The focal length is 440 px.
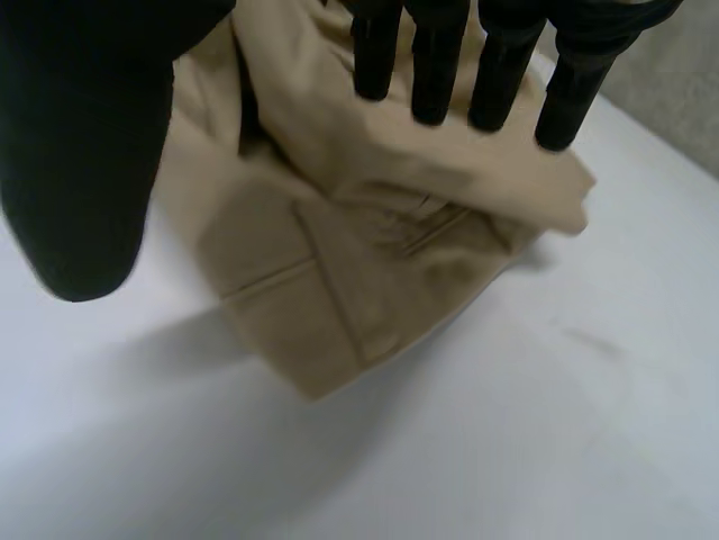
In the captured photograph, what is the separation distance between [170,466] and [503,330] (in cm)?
16.2

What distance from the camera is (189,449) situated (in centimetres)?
13.9

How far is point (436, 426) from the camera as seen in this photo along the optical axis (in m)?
0.175

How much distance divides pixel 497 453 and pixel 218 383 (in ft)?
0.369

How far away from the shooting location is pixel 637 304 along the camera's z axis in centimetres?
28.6

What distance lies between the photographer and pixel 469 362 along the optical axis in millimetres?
201

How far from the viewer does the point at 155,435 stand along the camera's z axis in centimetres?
13.9

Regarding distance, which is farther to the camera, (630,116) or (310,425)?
(630,116)

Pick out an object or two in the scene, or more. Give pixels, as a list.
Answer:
- garment (336,271)

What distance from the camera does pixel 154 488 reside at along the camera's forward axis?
0.133 meters

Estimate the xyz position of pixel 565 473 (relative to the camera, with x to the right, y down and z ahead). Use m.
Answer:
(0.087, 0.086, 0.182)

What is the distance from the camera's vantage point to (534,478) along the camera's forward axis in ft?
0.576

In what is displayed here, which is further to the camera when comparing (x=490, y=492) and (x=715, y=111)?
(x=715, y=111)

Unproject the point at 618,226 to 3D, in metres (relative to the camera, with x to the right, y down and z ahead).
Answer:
(0.213, -0.032, 0.356)

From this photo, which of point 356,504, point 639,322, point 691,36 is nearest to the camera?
point 356,504

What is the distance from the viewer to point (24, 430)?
0.432 feet

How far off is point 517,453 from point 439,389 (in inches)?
1.57
